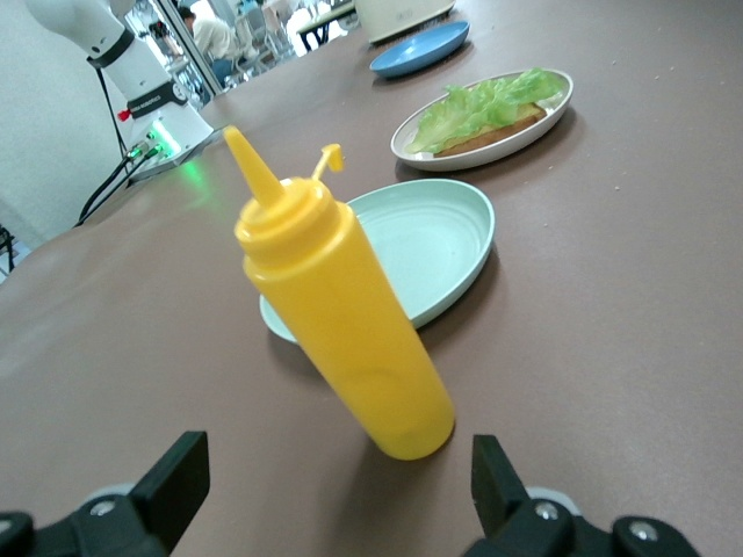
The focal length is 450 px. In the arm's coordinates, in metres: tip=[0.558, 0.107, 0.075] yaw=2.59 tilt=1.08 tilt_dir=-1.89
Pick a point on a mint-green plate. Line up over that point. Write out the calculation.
Mint-green plate: pixel (441, 232)
Where the gripper would land: (415, 526)
Error right in the image ≈ 0.044 m
Error up in the image ≈ 0.227 m
Image right, in the arm's axes = (cos(yaw), sin(yaw)) = (cos(2.59), sin(2.59)) = (-0.852, 0.524)
Image up, in the arm's axes = (-sin(yaw), cos(yaw)) = (-0.524, -0.852)
Move = error right × image right + error up × image up = 0.044 × (-0.852, 0.524) + 0.227 × (-0.524, -0.852) = (-0.156, -0.170) m
Goal = tip + move = (0.558, 0.107) + (-0.156, -0.170) = (0.402, -0.063) m
Distance to move = √((-0.156)² + (-0.170)²) = 0.231 m
Lined up already (within 0.02 m)? 0.231 ≥ 0.02, so no
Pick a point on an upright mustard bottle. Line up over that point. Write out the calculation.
Upright mustard bottle: pixel (343, 335)
Where the gripper would land: (415, 526)
Error right in the image ≈ 0.010 m, after correcting for the viewing angle (in raw pixels, the point is left of the landing spot)
Error up in the image ≈ 0.030 m
Image right, in the arm's axes = (cos(yaw), sin(yaw)) = (cos(2.59), sin(2.59)) = (-0.852, 0.524)
Image up, in the arm's axes = (-sin(yaw), cos(yaw)) = (-0.524, -0.852)
Move = error right × image right + error up × image up = 0.010 × (-0.852, 0.524) + 0.030 × (-0.524, -0.852) = (-0.024, -0.020) m
Goal = tip + move = (0.558, 0.107) + (-0.024, -0.020) = (0.534, 0.087) m
Distance to move = √((-0.024)² + (-0.020)²) = 0.031 m
Lined up already (within 0.02 m)? 0.031 ≥ 0.02, so no
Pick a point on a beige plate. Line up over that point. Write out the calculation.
Beige plate: pixel (552, 116)
Where the gripper would land: (415, 526)
Error right in the image ≈ 0.168 m
Error up in the image ≈ 0.322 m
Image right, in the arm's axes = (cos(yaw), sin(yaw)) = (cos(2.59), sin(2.59)) = (-0.852, 0.524)
Image up, in the arm's axes = (-sin(yaw), cos(yaw)) = (-0.524, -0.852)
Move = error right × image right + error up × image up = 0.168 × (-0.852, 0.524) + 0.322 × (-0.524, -0.852) = (-0.312, -0.186) m
Goal = tip + move = (0.558, 0.107) + (-0.312, -0.186) = (0.246, -0.079) m
Distance to move = √((-0.312)² + (-0.186)²) = 0.363 m
Lined up already (within 0.02 m)? 0.363 ≥ 0.02, so no
